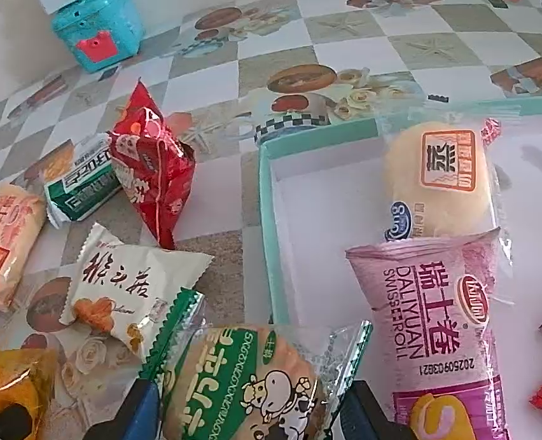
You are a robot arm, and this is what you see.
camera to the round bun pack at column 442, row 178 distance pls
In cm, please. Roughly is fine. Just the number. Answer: 16
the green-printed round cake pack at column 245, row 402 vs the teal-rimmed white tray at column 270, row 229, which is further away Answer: teal-rimmed white tray
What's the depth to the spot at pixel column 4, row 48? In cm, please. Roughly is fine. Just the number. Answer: 41
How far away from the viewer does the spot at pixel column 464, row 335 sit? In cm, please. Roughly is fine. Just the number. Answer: 12
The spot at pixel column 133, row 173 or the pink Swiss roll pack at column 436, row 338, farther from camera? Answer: spot at pixel column 133, row 173
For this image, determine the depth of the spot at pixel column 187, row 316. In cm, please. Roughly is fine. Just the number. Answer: 13
